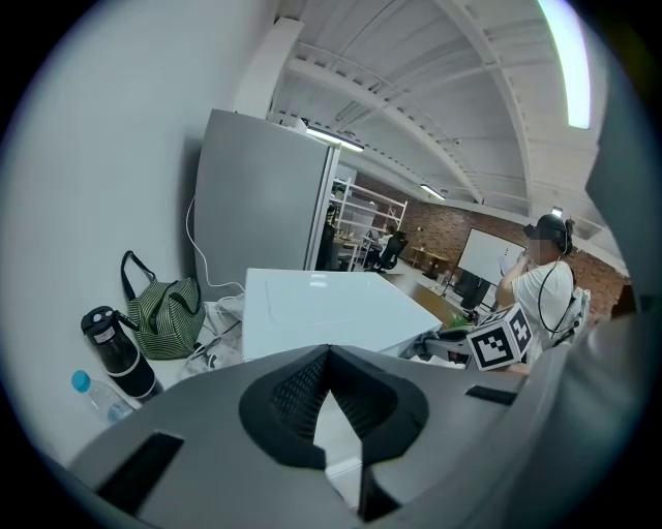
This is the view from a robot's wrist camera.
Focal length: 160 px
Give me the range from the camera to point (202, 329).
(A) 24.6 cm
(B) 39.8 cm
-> (B) 39.8 cm
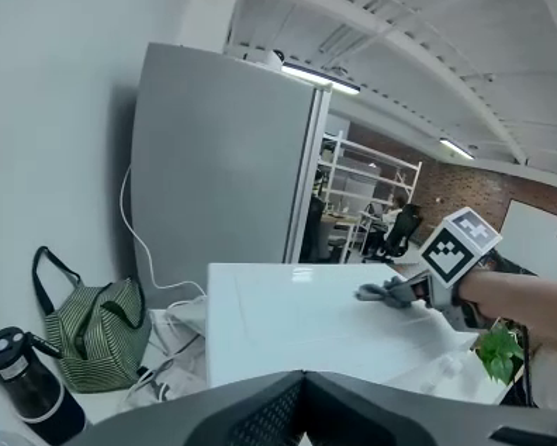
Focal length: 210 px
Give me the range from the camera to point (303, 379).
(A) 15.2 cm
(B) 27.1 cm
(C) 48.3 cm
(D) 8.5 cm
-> (D) 8.5 cm
